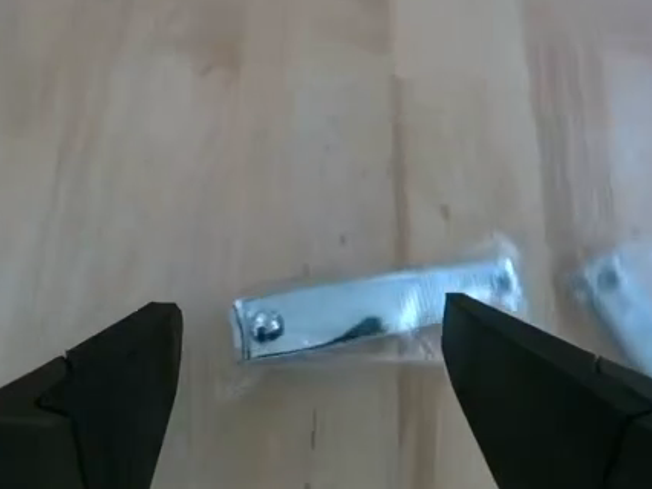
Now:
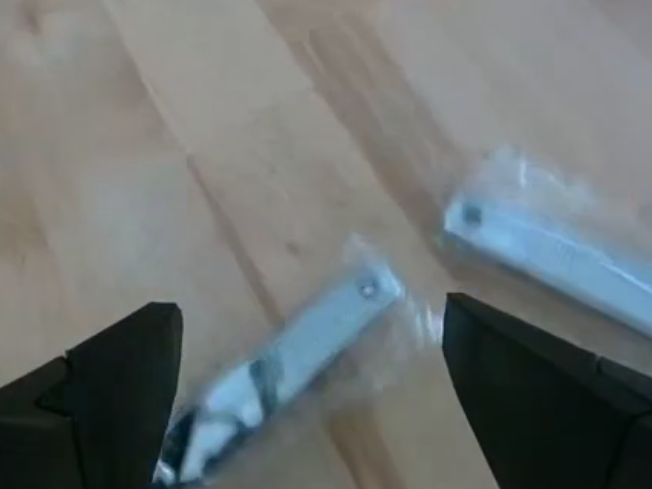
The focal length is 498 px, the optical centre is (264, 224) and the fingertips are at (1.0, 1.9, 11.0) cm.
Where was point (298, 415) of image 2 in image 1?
[382, 350]
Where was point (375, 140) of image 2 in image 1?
[556, 171]
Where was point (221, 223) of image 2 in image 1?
[396, 156]
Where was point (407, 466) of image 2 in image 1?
[445, 443]
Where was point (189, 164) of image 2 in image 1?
[393, 86]
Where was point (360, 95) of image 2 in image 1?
[563, 124]
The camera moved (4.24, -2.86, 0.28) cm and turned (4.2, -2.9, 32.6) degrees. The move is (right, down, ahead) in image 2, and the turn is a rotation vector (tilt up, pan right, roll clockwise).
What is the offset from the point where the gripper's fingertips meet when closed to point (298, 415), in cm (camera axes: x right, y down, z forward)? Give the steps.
Match in image 1: (382, 350)
Lens distortion: small
With the camera's turn undone = (382, 350) rotated by (-4.2, 2.9, -32.6) degrees = (471, 296)
Disparity in x = 471 - 298 = 173 px
Pixels from centre = 471 - 264 = 207 px
Depth = (focal length × move right - pixels from centre × move ahead) / disparity = (498 × 4.24 - 207 × 0.28) / 173 = (2111.52 - 57.96) / 173 = 2053.56 / 173 = 11.9 cm
Right of the camera = (x - centre x) × depth / focal length = (298 - 264) × 11.9 / 498 = 0.8 cm
Down from the camera = (y - centre y) × depth / focal length = (415 - 224) × 11.9 / 498 = 4.6 cm
From the fingertips = (right, down, depth) - fingertips = (0.8, 4.6, 11.9) - (1.0, 1.9, 11.0) = (-0.2, 2.7, 0.9) cm
Would the fingertips close on that exact spot? no
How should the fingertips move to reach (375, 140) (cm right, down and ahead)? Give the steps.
Match in image 1: (556, 171)
Lens distortion: small
With the camera's turn undone = (556, 171) rotated by (-4.2, 2.9, -32.6) degrees = (518, 47)
Disparity in x = 518 - 375 = 143 px
Pixels from centre = 518 - 264 = 254 px
Depth = (focal length × move right - pixels from centre × move ahead) / disparity = (498 × 4.24 - 254 × 0.28) / 143 = (2111.52 - 71.12) / 143 = 2040.4 / 143 = 14.3 cm
Right of the camera = (x - centre x) × depth / focal length = (375 - 264) × 14.3 / 498 = 3.2 cm
Down from the camera = (y - centre y) × depth / focal length = (140 - 224) × 14.3 / 498 = -2.4 cm
From the fingertips = (right, down, depth) - fingertips = (3.2, -2.4, 14.3) - (1.0, 1.9, 11.0) = (2.2, -4.3, 3.3) cm
Would the fingertips close on that exact spot? no
